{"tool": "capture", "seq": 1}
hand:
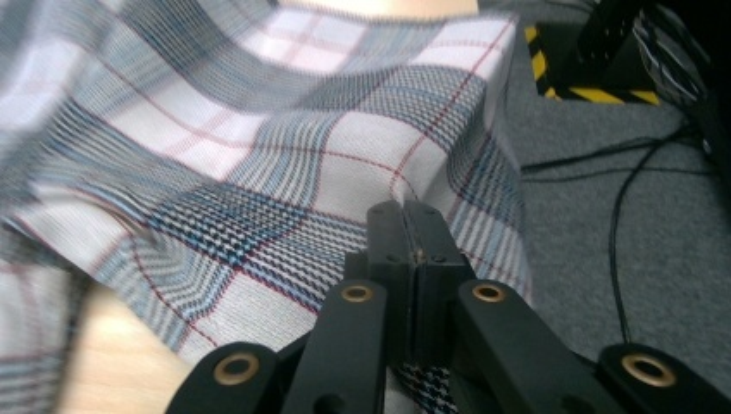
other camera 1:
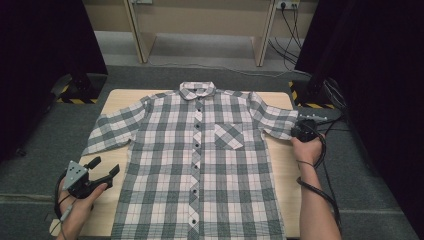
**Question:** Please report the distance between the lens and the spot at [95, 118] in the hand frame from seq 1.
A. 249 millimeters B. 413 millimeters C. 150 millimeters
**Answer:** C.

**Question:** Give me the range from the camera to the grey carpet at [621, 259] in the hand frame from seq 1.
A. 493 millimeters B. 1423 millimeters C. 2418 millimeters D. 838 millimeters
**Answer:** D.

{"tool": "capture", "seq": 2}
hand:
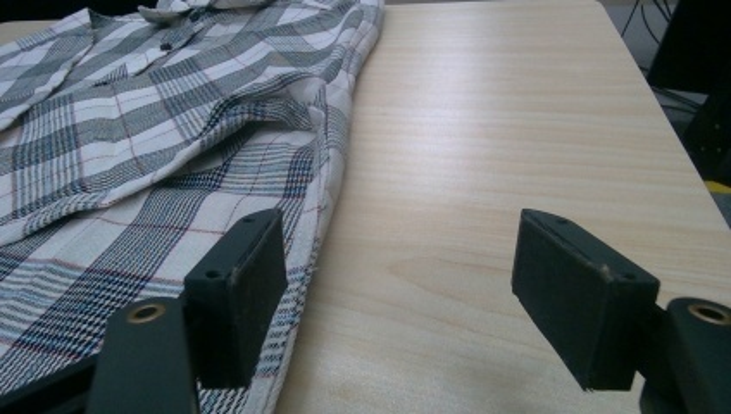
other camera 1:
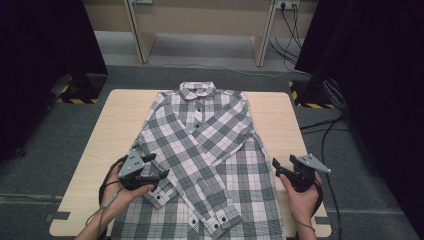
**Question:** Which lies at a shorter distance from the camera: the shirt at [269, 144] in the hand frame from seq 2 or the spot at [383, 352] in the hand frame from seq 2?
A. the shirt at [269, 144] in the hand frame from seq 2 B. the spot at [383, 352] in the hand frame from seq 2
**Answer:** B.

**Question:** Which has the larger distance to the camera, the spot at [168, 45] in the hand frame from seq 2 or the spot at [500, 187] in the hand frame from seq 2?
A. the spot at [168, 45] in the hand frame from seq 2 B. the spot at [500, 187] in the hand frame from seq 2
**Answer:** A.

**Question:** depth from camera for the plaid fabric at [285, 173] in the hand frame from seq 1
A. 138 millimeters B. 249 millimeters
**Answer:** A.

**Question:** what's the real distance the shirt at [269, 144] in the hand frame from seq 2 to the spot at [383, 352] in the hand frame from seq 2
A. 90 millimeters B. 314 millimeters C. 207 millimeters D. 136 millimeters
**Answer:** D.

